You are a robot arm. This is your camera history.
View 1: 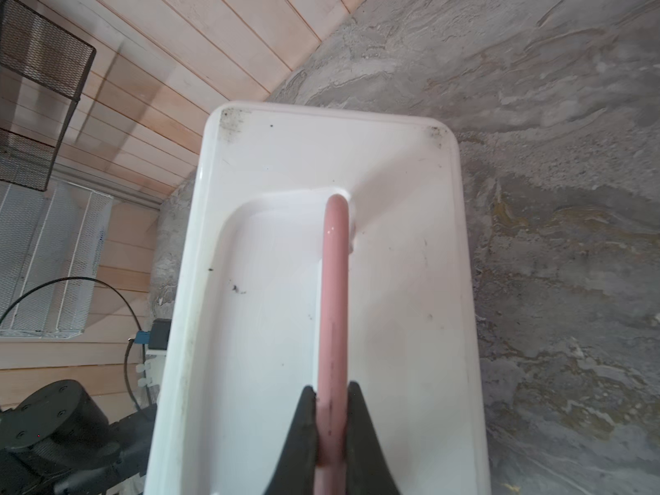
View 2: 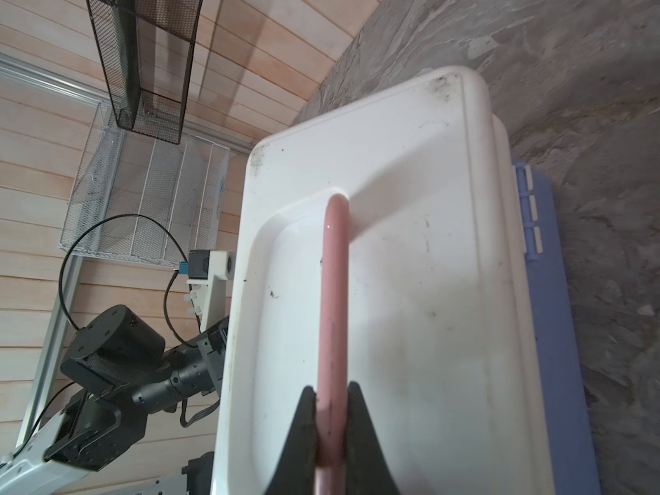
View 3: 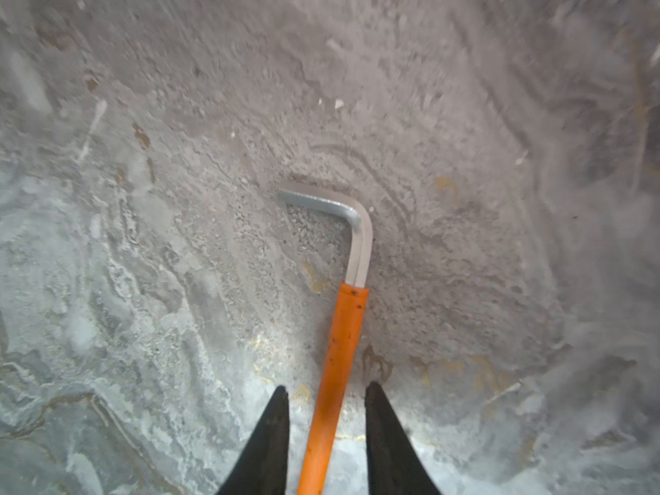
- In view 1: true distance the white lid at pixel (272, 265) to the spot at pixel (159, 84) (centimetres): 62.7
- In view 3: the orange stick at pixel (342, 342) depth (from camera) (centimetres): 10.7
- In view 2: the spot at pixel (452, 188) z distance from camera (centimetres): 10.9
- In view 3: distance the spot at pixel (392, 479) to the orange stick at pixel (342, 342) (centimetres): 4.8
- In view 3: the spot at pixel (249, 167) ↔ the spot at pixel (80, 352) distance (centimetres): 11.9
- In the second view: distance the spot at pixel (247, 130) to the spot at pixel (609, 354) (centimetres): 89.3
